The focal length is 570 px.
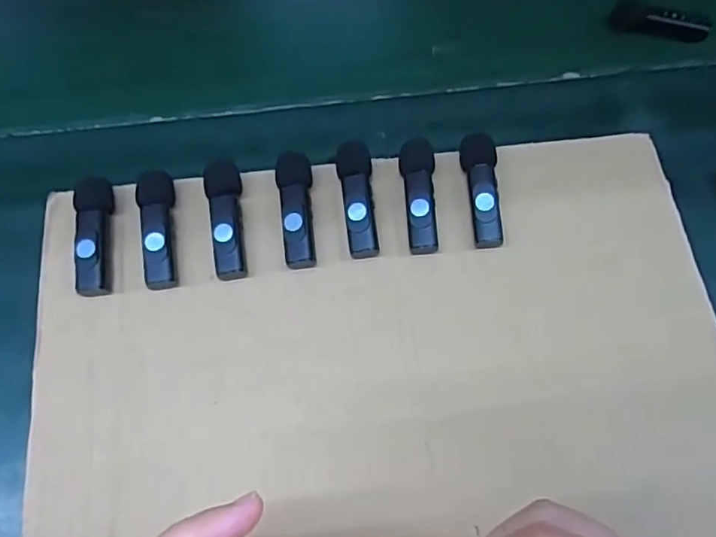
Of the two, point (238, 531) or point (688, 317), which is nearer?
point (238, 531)

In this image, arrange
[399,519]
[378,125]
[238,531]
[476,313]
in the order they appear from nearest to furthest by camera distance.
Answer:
[238,531], [399,519], [476,313], [378,125]

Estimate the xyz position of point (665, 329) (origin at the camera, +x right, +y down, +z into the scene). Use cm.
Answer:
(16.2, 3.2, 29.9)

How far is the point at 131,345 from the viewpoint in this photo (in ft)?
0.975

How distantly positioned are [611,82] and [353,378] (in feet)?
0.890

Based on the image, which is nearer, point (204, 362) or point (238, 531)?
point (238, 531)

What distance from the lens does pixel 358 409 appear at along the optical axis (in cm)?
28.6

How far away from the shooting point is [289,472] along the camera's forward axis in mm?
276

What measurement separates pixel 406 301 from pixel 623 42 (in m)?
0.253

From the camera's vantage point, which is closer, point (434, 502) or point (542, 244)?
point (434, 502)

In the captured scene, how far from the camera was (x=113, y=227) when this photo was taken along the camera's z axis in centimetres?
31.6

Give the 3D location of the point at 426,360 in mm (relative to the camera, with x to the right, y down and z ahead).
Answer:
(35, 47, 291)

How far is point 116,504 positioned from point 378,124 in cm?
25.9

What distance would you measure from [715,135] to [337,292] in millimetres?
263

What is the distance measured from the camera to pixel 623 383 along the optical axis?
290mm

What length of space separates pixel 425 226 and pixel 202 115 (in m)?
0.185

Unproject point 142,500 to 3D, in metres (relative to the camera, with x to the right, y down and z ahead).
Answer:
(-0.101, 0.109, 0.269)

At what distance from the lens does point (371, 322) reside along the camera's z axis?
29.9 centimetres

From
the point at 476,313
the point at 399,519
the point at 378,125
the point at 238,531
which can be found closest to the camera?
the point at 238,531

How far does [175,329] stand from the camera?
30.1cm

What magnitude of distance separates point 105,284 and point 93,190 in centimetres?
5.2

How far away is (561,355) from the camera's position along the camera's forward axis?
295mm

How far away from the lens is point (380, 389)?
0.288 meters
